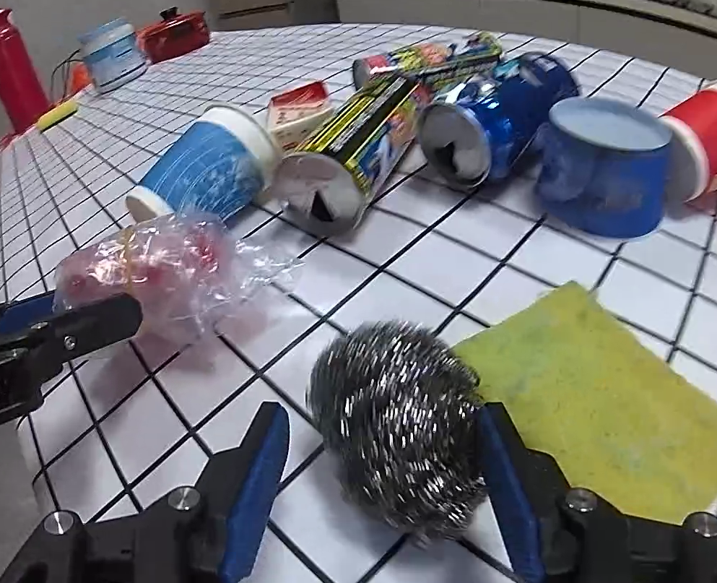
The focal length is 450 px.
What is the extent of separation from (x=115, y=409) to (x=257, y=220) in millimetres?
144

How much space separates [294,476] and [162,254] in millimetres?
104

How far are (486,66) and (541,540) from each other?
374 mm

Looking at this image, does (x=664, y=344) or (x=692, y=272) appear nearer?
(x=664, y=344)

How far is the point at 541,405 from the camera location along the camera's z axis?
5.76 inches

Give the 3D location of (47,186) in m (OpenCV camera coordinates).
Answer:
(-0.395, -0.133, 0.447)

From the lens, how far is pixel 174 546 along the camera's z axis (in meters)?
0.060

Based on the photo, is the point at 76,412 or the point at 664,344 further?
the point at 76,412

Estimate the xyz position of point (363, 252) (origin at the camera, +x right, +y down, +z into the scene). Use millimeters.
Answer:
(3, -20, 230)

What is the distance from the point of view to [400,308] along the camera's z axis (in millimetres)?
197

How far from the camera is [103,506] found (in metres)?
0.146

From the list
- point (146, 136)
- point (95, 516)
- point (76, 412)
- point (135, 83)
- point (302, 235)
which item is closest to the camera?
point (95, 516)

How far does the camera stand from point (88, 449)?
0.168 meters

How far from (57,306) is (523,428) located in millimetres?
207

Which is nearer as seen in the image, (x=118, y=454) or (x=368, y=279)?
(x=118, y=454)

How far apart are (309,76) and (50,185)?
351 millimetres

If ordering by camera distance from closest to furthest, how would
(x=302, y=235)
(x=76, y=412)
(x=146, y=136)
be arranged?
(x=76, y=412) → (x=302, y=235) → (x=146, y=136)

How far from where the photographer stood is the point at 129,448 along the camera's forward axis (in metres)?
0.166

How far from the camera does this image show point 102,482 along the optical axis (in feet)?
0.506

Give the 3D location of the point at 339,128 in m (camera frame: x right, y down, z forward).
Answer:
(-0.011, -0.088, 0.229)

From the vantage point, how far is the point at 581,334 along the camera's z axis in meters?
0.162

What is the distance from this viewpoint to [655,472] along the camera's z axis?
0.390 ft

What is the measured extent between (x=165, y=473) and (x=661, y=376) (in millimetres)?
201
